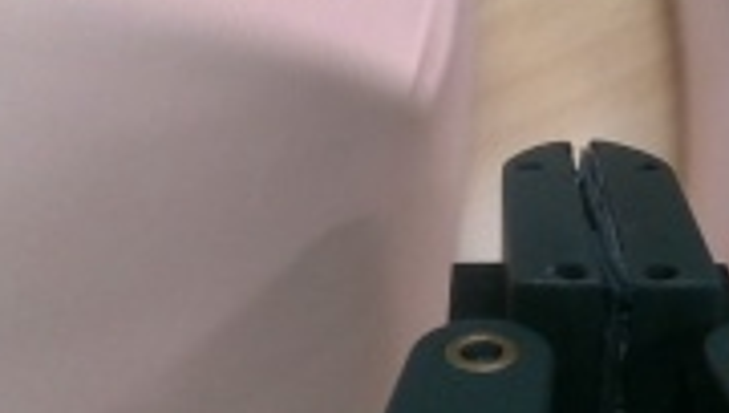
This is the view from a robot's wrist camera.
Say which is more distant from the camera: the point at column 508, row 83 or the point at column 483, row 309. The point at column 508, row 83
I need to know which is nearer the camera, the point at column 317, row 301 or the point at column 678, row 390. The point at column 678, row 390
How much farther off is the point at column 467, row 143 than the point at column 706, row 269? 12.2 cm
What is the depth value of the point at column 398, row 309? 17.8 cm
